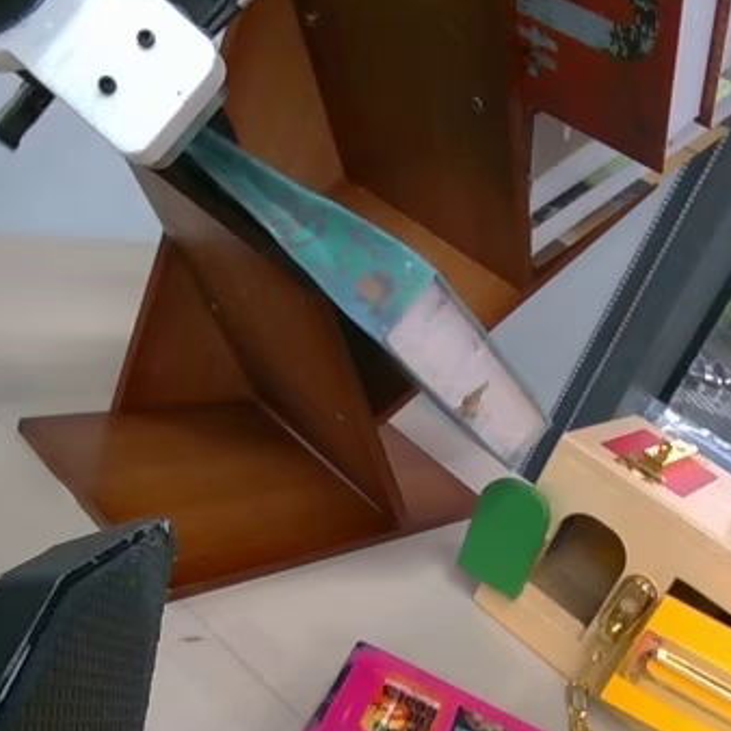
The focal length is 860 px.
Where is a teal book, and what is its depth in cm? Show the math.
Position in the image: (362, 271)
Edge pixels: (346, 313), (410, 248)
Span in the image = sqrt((410 - 346)**2 + (313 - 248)**2) = 91 px
Real span ~ 2.9 cm
Distance = focal length * real span / span in the image = 860 * 2.9 / 91 = 27.4 cm
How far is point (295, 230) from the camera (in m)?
0.288
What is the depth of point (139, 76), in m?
0.252
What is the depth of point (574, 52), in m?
0.335
